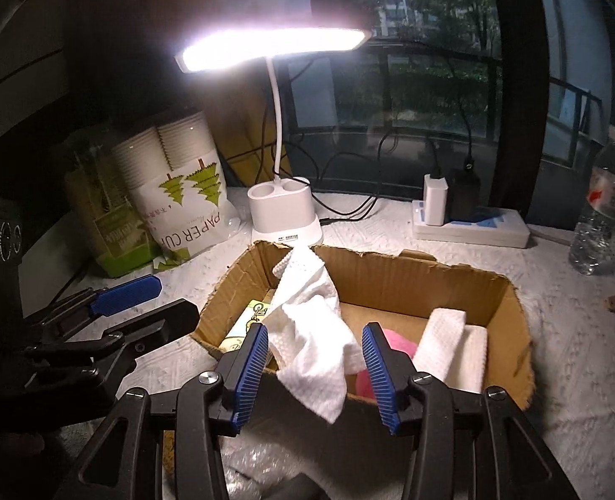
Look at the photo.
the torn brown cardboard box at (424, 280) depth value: 21.8 cm.
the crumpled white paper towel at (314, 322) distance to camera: 18.1 cm.
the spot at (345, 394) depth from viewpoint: 13.0 cm.
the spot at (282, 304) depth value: 21.9 cm.
